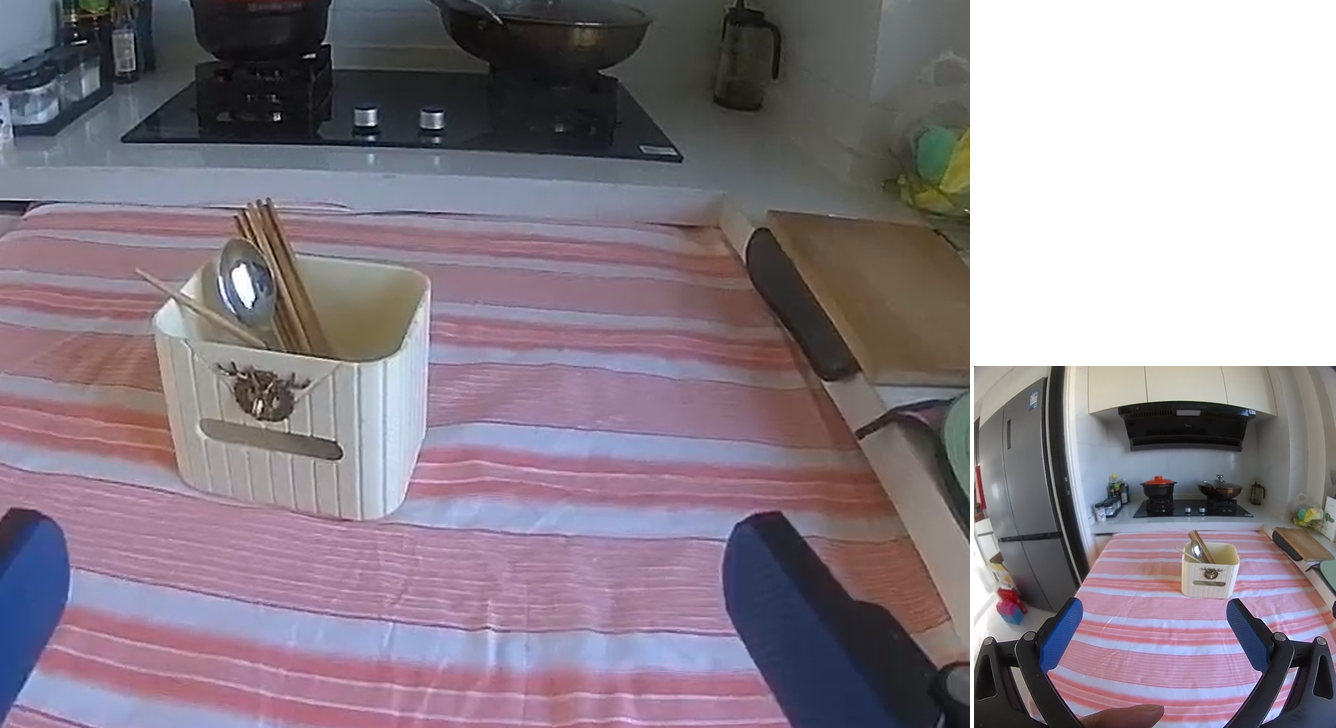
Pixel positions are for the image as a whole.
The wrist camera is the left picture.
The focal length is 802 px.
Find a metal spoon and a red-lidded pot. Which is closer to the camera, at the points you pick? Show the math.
Metal spoon: at (245, 282), depth ≈ 53.8 cm
Red-lidded pot: at (265, 9), depth ≈ 109.2 cm
Compare the depths: 53.8 < 109.2
Closer to the camera: metal spoon
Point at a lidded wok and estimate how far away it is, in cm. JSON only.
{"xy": [544, 29], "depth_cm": 101.6}
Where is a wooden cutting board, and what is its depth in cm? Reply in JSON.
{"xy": [909, 309], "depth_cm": 60.4}
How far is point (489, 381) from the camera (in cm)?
64.4
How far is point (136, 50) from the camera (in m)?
1.35
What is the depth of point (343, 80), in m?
1.31
